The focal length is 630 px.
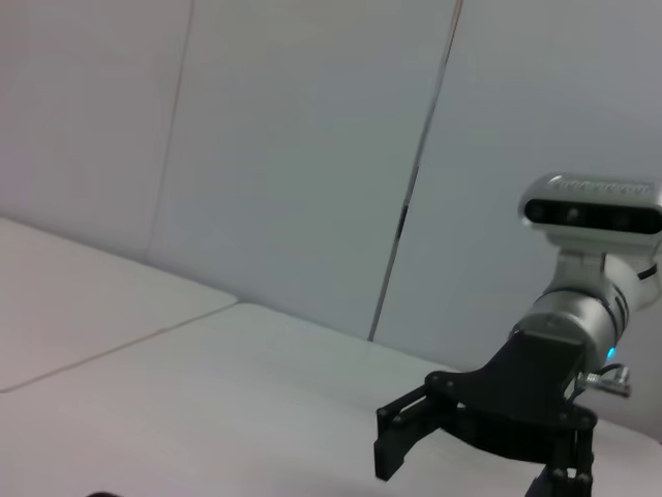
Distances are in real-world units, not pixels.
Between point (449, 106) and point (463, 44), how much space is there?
7.9 cm

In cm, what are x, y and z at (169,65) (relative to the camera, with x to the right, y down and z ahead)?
(-23.5, -28.4, 96.3)

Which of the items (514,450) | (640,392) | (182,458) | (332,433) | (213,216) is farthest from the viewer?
(213,216)

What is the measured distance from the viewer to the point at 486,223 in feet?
2.719

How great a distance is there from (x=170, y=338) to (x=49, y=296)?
0.542 feet

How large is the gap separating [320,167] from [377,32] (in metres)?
0.195

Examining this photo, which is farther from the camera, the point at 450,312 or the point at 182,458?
the point at 450,312

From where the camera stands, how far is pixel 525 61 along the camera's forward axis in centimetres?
79.4

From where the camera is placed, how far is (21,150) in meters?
1.068

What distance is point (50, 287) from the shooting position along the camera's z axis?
799 mm

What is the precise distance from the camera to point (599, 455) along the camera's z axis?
26.99 inches

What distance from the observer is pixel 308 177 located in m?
0.905

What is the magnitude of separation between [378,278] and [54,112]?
601 millimetres

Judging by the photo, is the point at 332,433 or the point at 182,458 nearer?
the point at 182,458

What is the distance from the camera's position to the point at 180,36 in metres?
0.950

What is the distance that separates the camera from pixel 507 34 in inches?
31.40

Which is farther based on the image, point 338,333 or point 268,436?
point 338,333

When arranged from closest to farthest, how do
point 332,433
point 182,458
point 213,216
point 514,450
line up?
point 514,450 → point 182,458 → point 332,433 → point 213,216

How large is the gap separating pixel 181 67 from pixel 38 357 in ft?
1.715

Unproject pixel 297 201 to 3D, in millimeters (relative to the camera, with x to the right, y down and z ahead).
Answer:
(-39, -75, 915)

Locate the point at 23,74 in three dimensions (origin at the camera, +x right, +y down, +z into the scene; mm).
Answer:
(-495, -295, 1049)

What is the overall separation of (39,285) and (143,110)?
33.3cm

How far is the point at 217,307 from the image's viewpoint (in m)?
0.880
